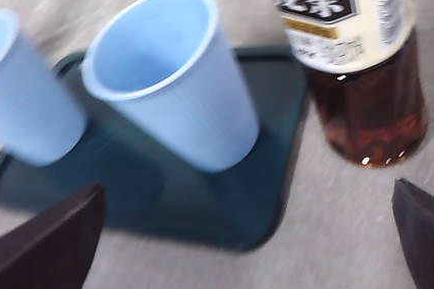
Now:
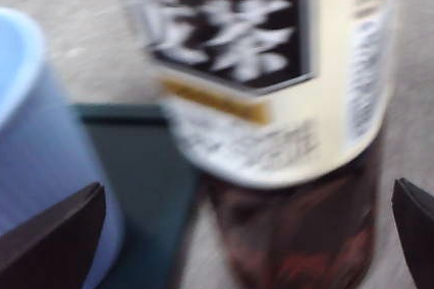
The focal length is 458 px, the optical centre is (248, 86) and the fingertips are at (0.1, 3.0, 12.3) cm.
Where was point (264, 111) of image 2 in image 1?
[334, 32]
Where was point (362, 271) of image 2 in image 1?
[415, 144]
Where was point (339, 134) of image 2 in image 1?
[376, 43]
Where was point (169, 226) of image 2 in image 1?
[288, 123]
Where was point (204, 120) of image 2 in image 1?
[306, 40]
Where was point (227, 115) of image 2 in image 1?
[317, 36]
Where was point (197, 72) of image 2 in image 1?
[302, 15]
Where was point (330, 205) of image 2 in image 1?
[381, 89]
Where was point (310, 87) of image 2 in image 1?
[356, 19]
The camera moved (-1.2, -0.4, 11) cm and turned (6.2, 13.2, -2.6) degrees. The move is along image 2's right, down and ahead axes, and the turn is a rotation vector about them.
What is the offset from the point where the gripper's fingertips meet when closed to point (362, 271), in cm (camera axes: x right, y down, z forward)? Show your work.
In image 1: (415, 144)
Lens distortion: small
With the camera's turn undone = (415, 144) rotated by (-6.2, -13.2, 2.6) degrees = (301, 196)
Parallax in y = 196 - 271 = -75 px
Pixels from centre = 196 - 86 = 110 px
Depth = (focal length × move down - pixels from centre × move ahead) / parallax = (458 × (-0.4) - 110 × 11) / (-75) = (-183.2 - 1210) / (-75) = -1393.2 / (-75) = 18.6 cm
Right of the camera = (x - centre x) × depth / focal length = (362 - 248) × 18.6 / 458 = 4.6 cm
Down from the camera = (y - centre y) × depth / focal length = (271 - 86) × 18.6 / 458 = 7.5 cm
From the fingertips = (right, down, depth) - fingertips = (4.6, 7.5, 18.6) - (0.1, 3.0, 12.3) = (4.5, 4.5, 6.3) cm
If I closed now, would that point be between the fingertips? no
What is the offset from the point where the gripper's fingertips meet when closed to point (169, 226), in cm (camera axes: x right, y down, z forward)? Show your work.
In image 1: (288, 123)
Lens distortion: small
With the camera's turn undone = (288, 123) rotated by (-6.2, -13.2, 2.6) degrees = (179, 174)
Parallax in y = 174 - 226 = -52 px
Pixels from centre = 174 - 86 = 88 px
Depth = (focal length × move down - pixels from centre × move ahead) / parallax = (458 × (-0.4) - 88 × 11) / (-52) = (-183.2 - 968) / (-52) = -1151.2 / (-52) = 22.1 cm
Right of the camera = (x - centre x) × depth / focal length = (169 - 248) × 22.1 / 458 = -3.8 cm
Down from the camera = (y - centre y) × depth / focal length = (226 - 86) × 22.1 / 458 = 6.8 cm
From the fingertips = (right, down, depth) - fingertips = (-3.8, 6.8, 22.1) - (0.1, 3.0, 12.3) = (-3.9, 3.8, 9.8) cm
If I closed now, would that point be between the fingertips? no
